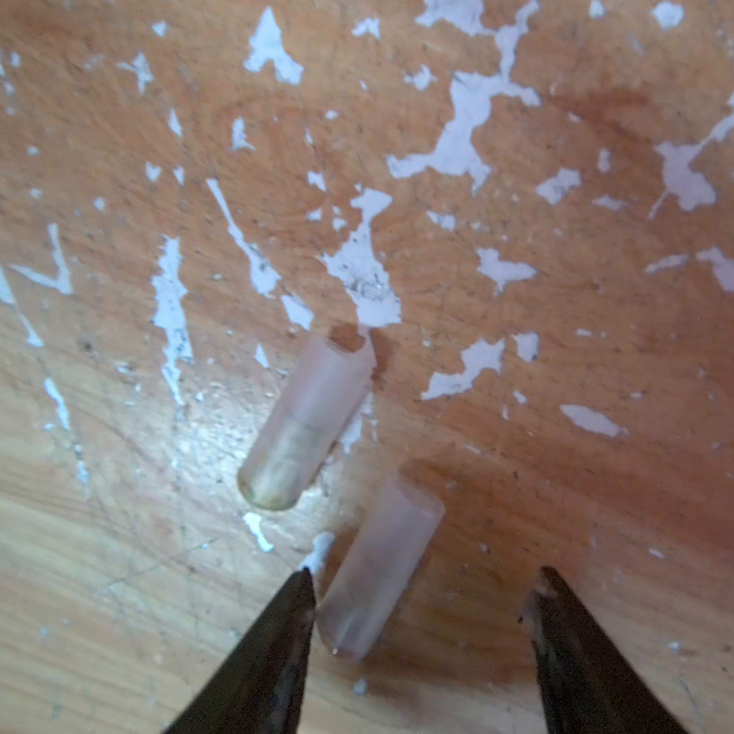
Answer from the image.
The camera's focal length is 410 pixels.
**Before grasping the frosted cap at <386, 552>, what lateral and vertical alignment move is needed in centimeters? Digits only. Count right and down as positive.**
(-0.7, -0.9)

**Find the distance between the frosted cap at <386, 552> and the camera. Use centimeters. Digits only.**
9.2

